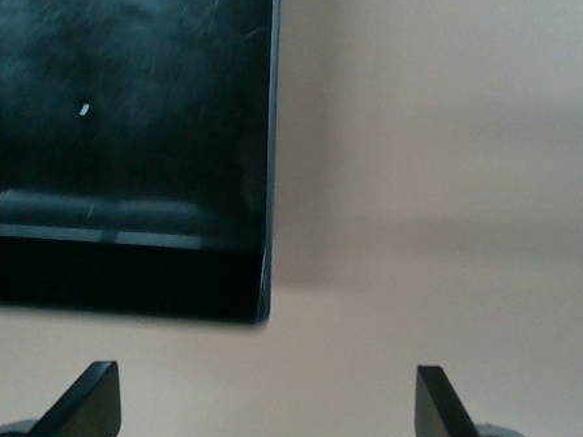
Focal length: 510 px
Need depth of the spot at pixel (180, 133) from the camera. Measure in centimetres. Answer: 40.0 cm
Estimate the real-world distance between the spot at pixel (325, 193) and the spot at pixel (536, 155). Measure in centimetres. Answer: 17.0 cm
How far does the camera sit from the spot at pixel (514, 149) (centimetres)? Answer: 38.8 cm
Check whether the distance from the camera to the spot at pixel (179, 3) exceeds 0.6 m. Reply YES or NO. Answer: NO
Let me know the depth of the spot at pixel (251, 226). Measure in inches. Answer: 16.8 in
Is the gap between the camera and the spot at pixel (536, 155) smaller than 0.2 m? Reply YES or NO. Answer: NO
